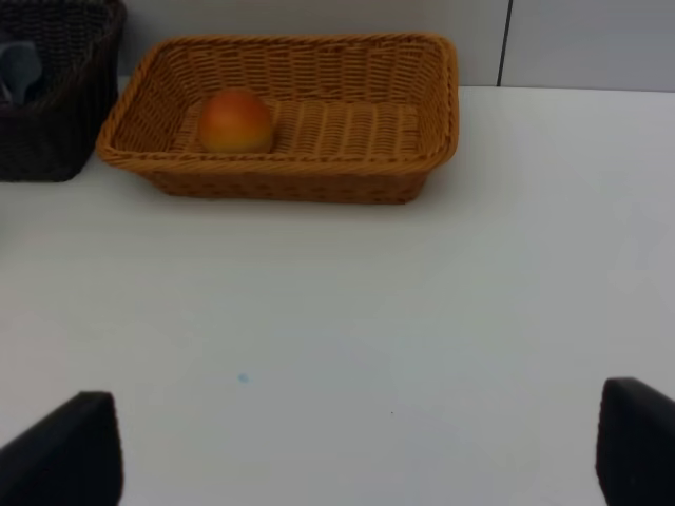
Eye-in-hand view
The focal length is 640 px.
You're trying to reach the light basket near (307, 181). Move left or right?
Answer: left
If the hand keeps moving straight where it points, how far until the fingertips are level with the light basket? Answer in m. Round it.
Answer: ~0.42m
